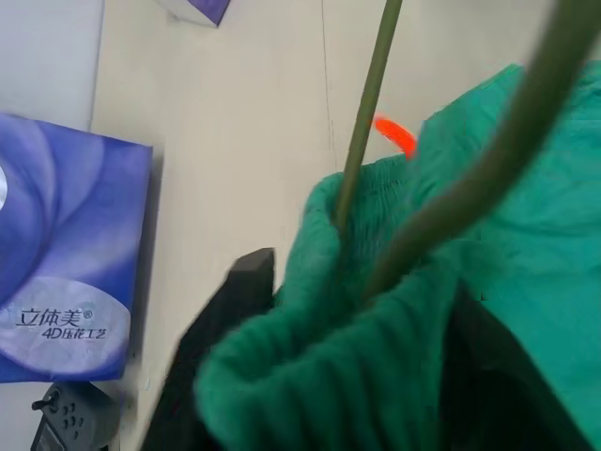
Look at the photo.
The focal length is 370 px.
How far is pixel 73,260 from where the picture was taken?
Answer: Close to 32.8cm.
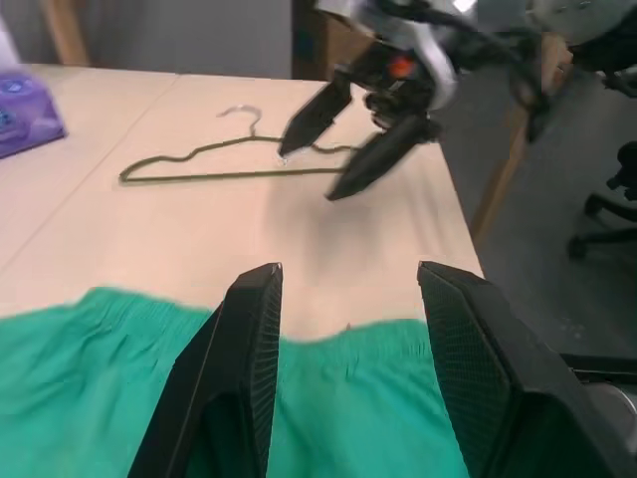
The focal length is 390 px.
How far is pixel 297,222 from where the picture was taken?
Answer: Close to 34.2cm.
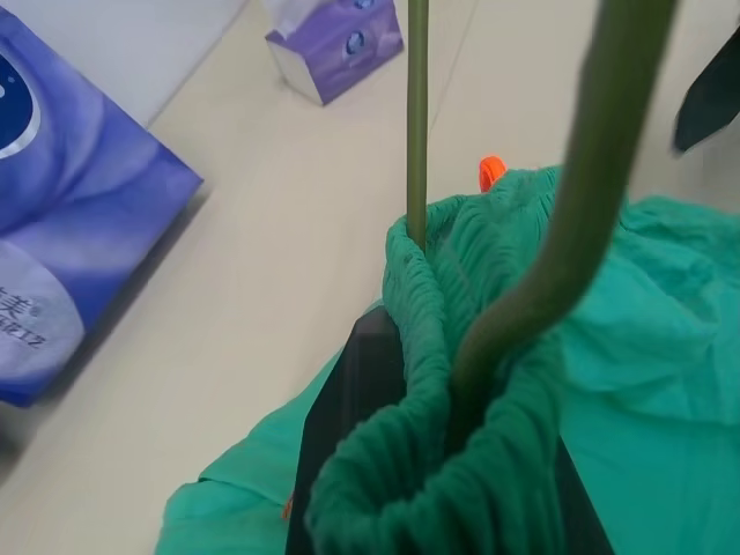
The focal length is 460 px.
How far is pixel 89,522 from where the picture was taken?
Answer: Close to 27.9cm.
